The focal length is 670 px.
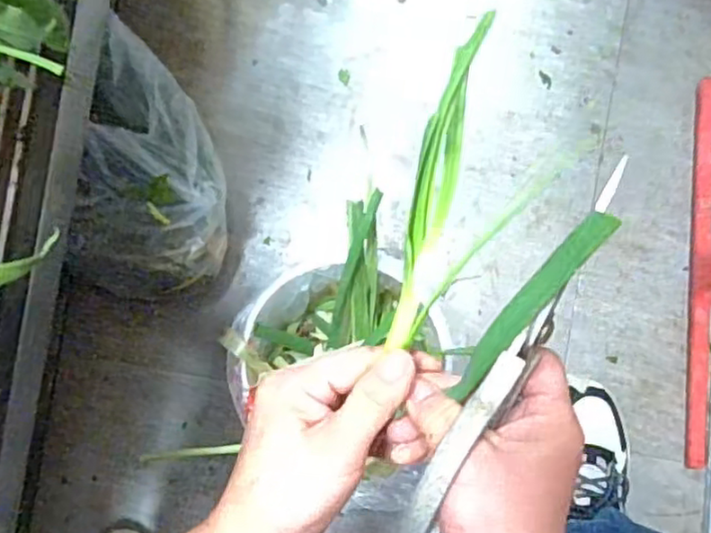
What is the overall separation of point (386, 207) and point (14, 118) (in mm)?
396

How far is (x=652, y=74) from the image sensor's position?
81.2cm

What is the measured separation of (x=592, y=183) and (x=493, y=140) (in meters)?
0.128

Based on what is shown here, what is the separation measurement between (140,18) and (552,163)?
532 mm

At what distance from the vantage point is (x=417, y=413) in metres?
0.311

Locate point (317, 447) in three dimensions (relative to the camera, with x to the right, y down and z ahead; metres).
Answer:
(-0.017, 0.081, 0.293)

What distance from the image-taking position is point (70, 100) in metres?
0.659

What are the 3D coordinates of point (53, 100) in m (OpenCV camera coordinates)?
(-0.273, -0.148, 0.644)

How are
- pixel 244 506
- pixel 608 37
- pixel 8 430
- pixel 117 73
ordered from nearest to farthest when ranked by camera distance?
1. pixel 244 506
2. pixel 8 430
3. pixel 117 73
4. pixel 608 37

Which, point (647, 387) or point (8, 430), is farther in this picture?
point (647, 387)

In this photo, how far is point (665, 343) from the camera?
2.521 ft

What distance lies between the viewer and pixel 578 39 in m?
0.823

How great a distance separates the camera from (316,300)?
71.9 cm

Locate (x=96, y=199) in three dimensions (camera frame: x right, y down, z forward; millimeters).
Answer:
(-267, -66, 721)

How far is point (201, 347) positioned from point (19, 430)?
0.751ft

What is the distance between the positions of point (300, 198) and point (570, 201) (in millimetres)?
319

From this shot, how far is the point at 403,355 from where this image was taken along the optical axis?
311 mm

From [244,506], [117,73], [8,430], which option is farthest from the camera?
[117,73]

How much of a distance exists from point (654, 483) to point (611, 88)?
467 mm

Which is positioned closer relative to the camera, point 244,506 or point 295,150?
point 244,506

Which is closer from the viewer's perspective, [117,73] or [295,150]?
[117,73]

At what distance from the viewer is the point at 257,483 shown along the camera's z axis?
28.7 cm

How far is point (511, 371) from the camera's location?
0.941ft
